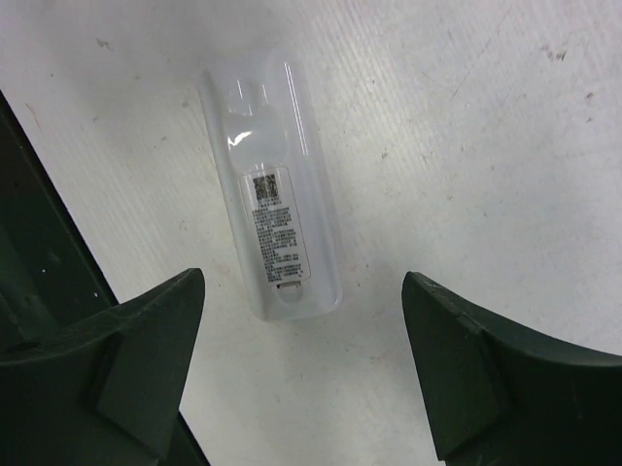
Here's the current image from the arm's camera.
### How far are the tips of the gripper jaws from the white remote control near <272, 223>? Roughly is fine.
4 centimetres

